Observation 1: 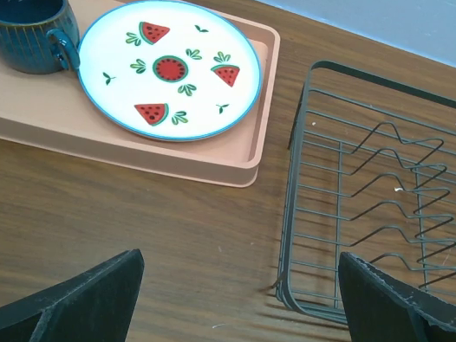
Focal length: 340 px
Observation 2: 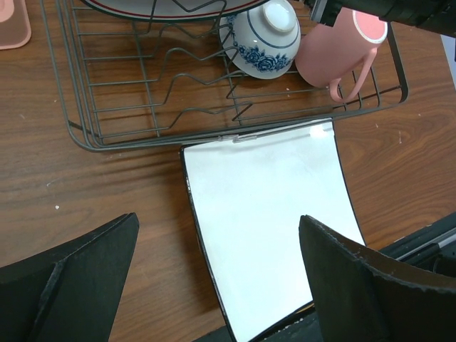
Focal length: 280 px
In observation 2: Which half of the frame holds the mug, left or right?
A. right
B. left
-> A. right
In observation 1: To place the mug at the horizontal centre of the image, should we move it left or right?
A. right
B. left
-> A. right
